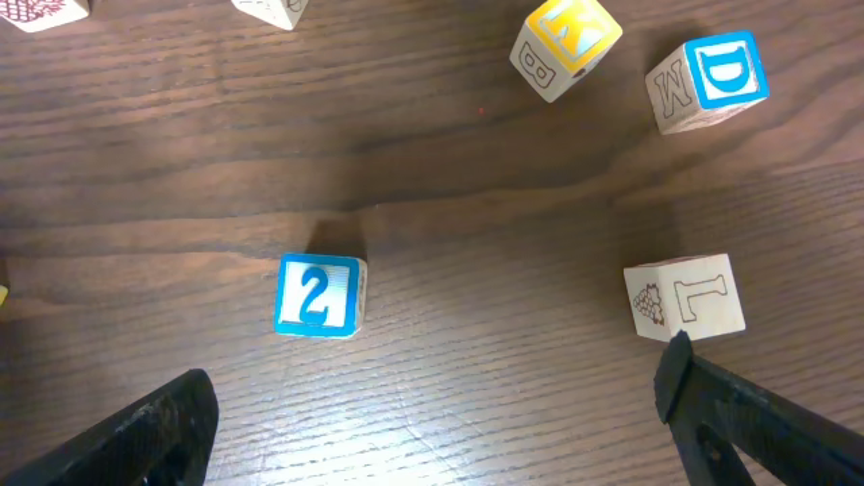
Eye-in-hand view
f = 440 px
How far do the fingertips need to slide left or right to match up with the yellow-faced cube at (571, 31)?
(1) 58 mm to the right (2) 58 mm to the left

(1)

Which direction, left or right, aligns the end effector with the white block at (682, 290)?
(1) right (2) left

(1)

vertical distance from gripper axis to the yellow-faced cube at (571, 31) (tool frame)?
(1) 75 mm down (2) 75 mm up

(2)

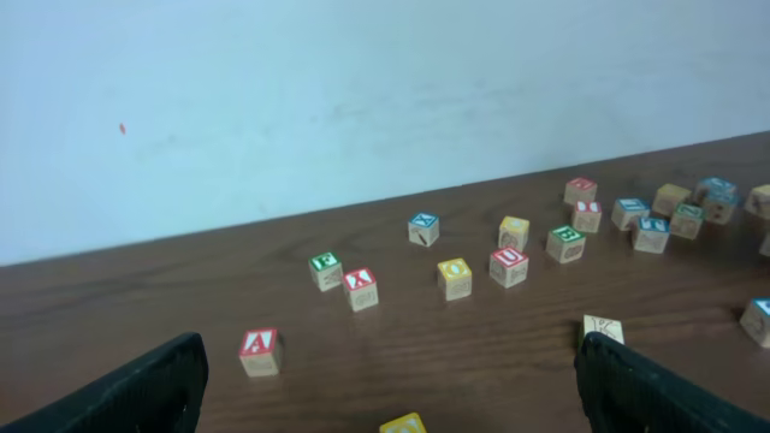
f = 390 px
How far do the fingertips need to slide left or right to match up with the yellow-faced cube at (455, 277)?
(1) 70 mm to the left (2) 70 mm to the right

(2)

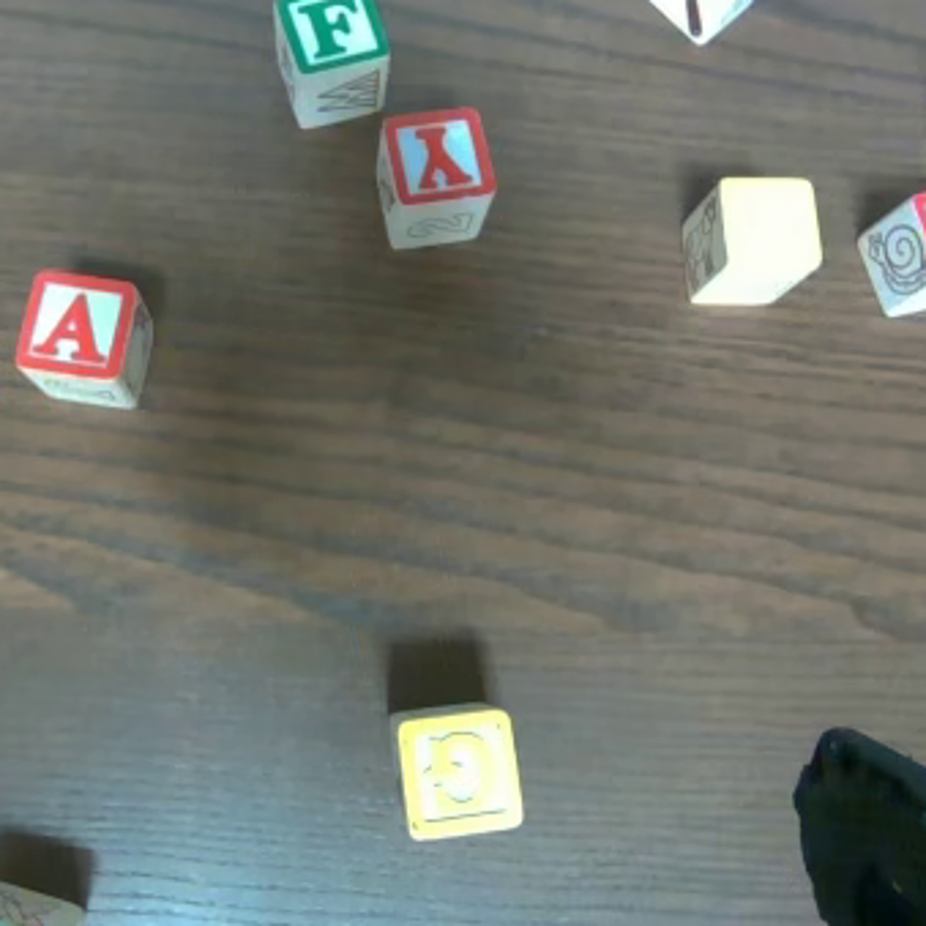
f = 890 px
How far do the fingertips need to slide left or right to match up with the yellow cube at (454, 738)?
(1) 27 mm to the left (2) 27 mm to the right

(2)

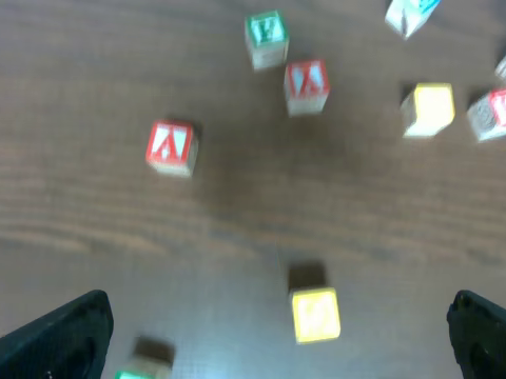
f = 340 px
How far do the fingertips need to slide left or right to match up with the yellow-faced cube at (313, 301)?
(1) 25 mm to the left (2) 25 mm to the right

(2)

